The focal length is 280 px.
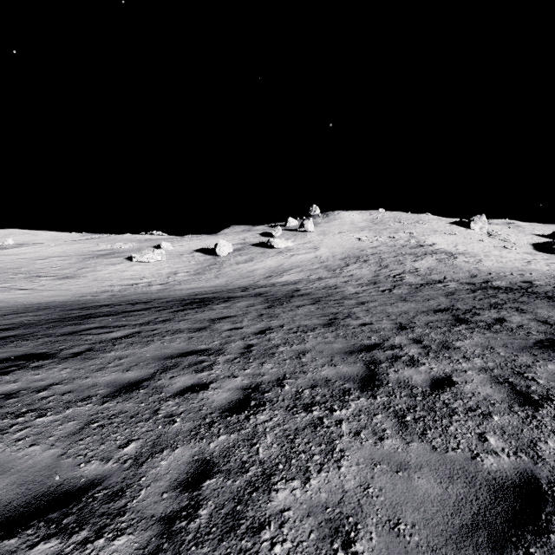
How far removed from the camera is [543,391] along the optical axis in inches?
165

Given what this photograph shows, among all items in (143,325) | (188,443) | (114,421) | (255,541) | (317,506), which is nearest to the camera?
(255,541)

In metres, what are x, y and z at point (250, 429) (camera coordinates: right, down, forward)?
(-0.34, 1.90, 3.47)

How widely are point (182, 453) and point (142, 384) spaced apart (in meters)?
2.24

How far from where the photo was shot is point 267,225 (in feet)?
236

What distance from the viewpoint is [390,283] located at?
750 inches

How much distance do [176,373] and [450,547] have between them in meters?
4.62

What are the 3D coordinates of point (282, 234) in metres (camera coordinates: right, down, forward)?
(0.81, -7.32, 47.31)

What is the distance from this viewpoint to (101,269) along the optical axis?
31.0 meters

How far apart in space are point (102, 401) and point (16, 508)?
1959 mm

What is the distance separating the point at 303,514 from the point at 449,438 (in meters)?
1.98

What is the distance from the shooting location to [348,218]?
64688 mm

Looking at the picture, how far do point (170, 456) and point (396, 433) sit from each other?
2.61 meters

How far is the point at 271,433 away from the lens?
3.39 m

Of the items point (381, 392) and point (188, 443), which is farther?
point (381, 392)

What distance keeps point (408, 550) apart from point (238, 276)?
25.7 m

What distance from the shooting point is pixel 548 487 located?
8.11 feet

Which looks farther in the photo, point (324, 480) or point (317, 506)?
point (324, 480)

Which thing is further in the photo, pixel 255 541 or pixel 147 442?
pixel 147 442

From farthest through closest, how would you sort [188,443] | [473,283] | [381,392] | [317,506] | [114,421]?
1. [473,283]
2. [381,392]
3. [114,421]
4. [188,443]
5. [317,506]

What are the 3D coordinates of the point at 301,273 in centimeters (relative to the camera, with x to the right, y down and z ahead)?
(223, -37, 2597)

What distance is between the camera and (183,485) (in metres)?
2.63

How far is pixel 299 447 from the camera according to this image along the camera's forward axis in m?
3.12
